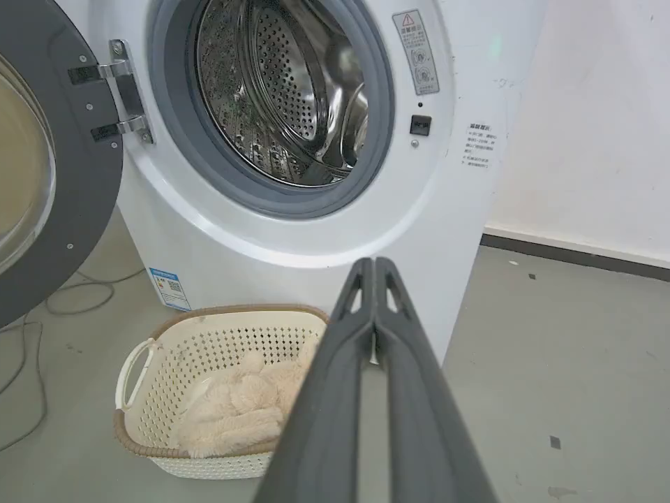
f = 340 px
<question>From the camera, how far is the white wall? Answer in centimetres. Write 'null' for anything that's not in the picture.</question>
<answer>65.8 cm</answer>
<question>Length of the straight line joining pixel x=167, y=291 and pixel x=546, y=461? Answer in centimetres.</question>
<answer>77.1 cm</answer>
<question>Is pixel x=167, y=66 nearer than 95 cm to the camera or not? True or false?</question>
<answer>true</answer>
<question>Are the camera and the door more than 61 cm apart? True or false? Write 'null' for anything that's not in the picture.</question>
<answer>false</answer>
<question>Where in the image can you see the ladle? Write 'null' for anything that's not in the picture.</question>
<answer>null</answer>
